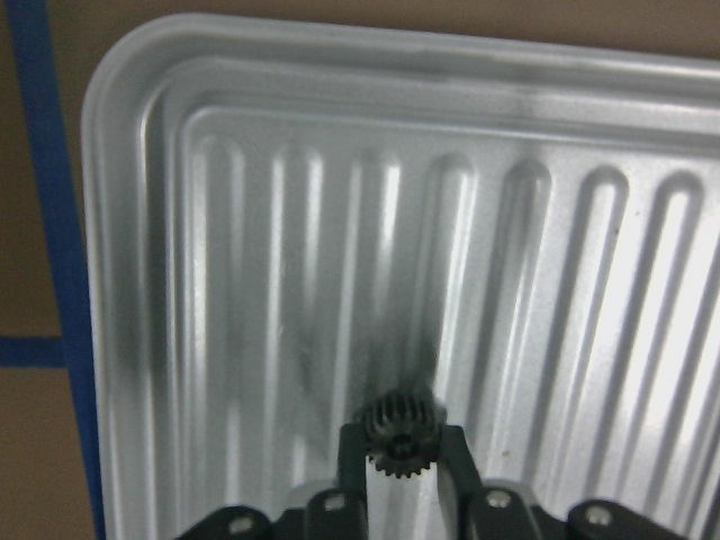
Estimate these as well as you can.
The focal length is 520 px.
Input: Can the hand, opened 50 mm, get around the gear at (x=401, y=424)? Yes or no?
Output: yes
